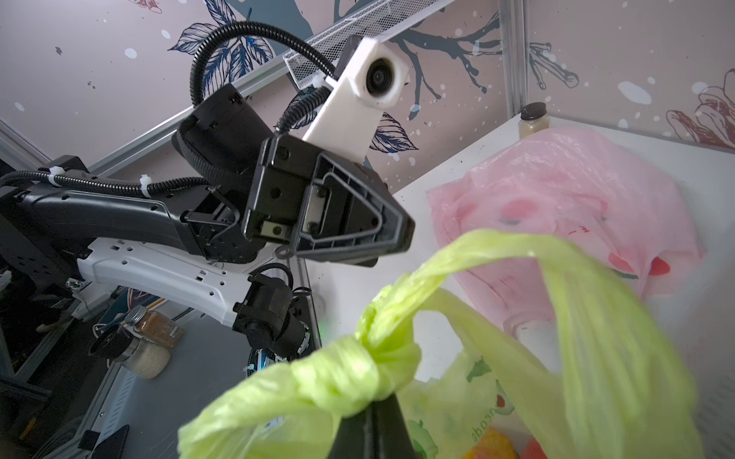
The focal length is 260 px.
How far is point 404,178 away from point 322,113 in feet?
2.025

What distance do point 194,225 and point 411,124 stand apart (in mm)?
590

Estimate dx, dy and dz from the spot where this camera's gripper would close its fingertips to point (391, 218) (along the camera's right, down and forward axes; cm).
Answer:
(1.1, -5.4, 3.1)

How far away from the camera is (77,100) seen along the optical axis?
0.466m

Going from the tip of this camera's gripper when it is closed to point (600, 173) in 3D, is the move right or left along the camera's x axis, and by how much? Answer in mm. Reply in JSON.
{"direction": "right", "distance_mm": 375}

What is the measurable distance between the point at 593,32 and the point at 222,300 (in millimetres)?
830

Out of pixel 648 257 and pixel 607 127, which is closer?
pixel 648 257

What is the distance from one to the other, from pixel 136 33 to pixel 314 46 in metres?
0.308

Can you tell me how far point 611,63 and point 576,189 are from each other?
0.952ft

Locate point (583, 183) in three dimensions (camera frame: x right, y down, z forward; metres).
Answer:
(0.368, -0.069, 0.442)

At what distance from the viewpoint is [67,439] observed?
0.532 m

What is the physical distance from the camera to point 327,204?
0.539 feet

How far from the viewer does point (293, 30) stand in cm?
52.4

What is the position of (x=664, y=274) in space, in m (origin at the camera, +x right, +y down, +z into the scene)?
(0.371, 0.056, 0.323)

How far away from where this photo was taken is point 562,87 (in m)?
0.633

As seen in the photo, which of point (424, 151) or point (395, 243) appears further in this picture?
point (424, 151)

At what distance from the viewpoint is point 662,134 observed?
0.499 meters

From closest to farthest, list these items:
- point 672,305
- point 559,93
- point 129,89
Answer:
point 672,305 < point 129,89 < point 559,93

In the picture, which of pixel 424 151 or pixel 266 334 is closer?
pixel 266 334

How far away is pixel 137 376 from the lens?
2.000 feet

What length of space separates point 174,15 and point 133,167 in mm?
285

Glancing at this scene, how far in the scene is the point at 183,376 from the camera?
0.548 meters

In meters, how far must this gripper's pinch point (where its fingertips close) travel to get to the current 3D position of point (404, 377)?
0.020

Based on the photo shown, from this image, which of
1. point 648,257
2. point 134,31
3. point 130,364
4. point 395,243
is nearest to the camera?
point 395,243

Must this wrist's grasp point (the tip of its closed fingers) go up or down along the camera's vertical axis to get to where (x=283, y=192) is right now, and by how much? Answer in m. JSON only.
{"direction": "up", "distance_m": 0.071}

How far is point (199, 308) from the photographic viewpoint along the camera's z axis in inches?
14.25

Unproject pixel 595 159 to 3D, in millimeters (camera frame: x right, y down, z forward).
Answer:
(372, -103, 421)
